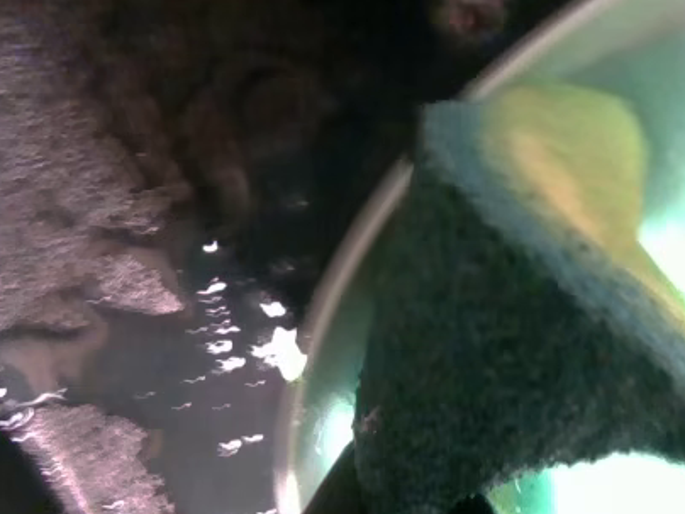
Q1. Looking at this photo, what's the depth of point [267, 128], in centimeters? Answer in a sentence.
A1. That's 8.5 cm.

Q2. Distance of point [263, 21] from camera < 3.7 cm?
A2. No

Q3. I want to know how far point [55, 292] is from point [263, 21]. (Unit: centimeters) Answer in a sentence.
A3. It comes to 5.4 cm.

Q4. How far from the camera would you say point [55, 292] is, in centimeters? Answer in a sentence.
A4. That's 9.3 cm.

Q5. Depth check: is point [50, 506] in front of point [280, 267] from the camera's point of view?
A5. No

